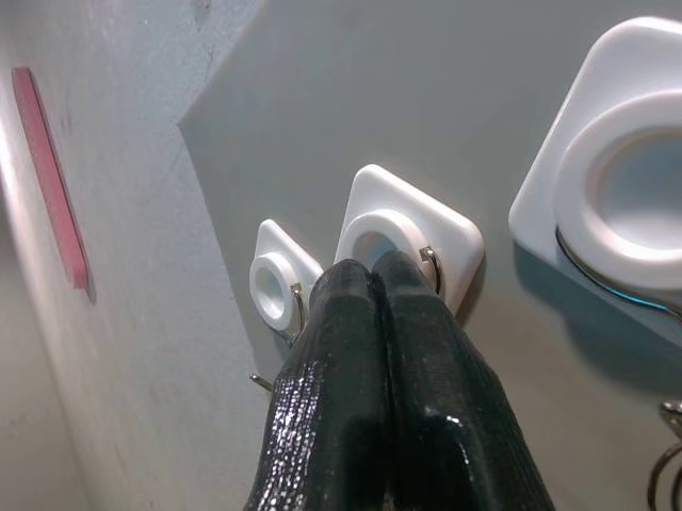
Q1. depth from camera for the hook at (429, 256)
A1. About 0.102 m.

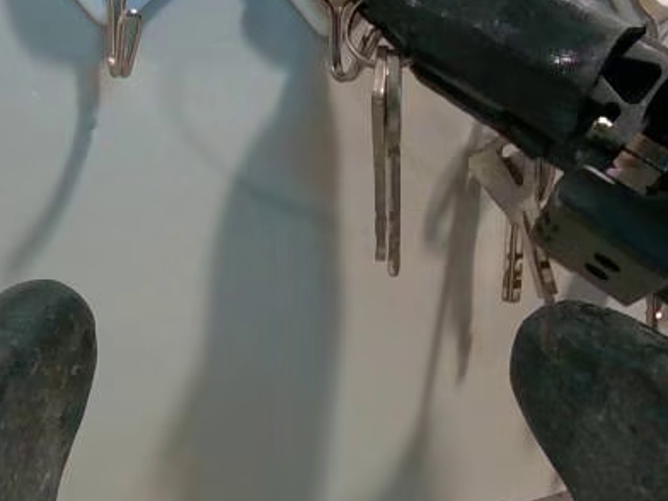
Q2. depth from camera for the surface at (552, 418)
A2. About 0.094 m.

